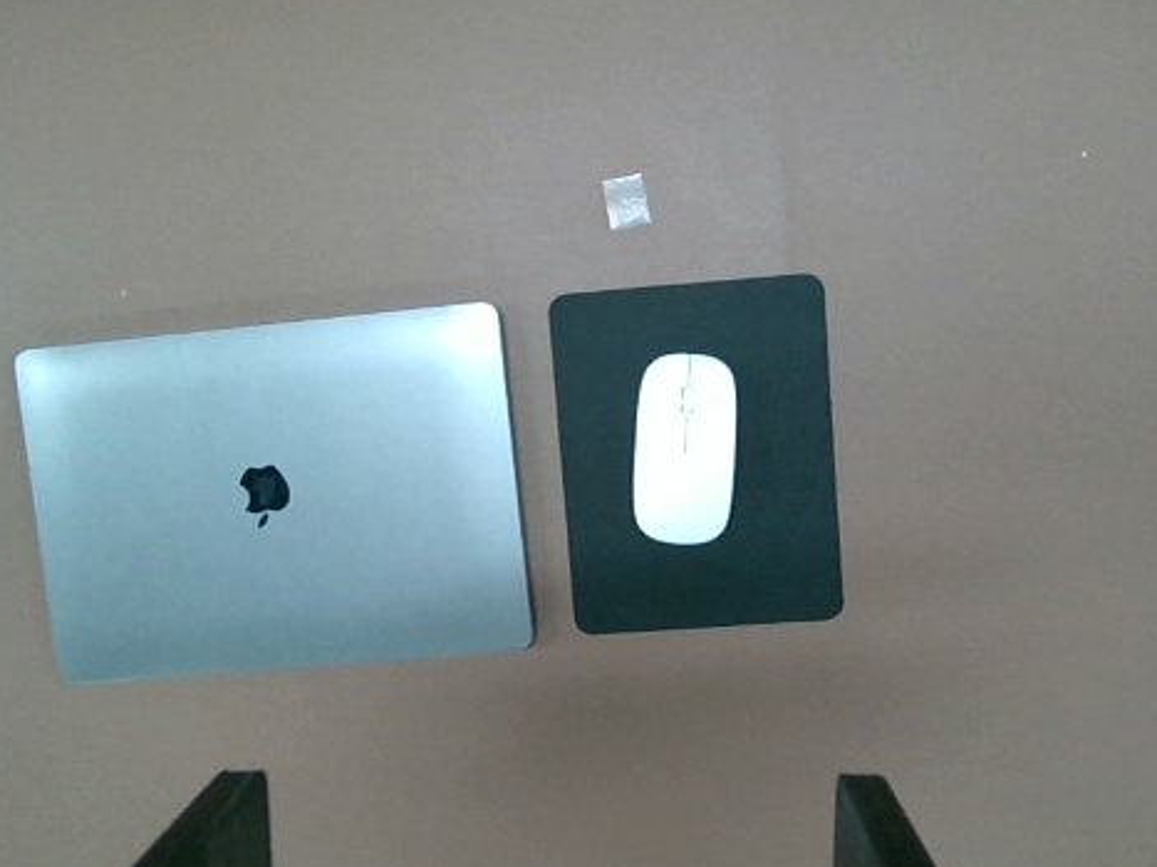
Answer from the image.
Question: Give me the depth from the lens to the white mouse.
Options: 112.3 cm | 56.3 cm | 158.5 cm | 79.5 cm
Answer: 56.3 cm

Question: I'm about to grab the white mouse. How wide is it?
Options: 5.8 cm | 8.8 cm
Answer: 5.8 cm

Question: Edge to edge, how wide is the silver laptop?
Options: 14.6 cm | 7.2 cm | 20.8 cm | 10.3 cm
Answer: 20.8 cm

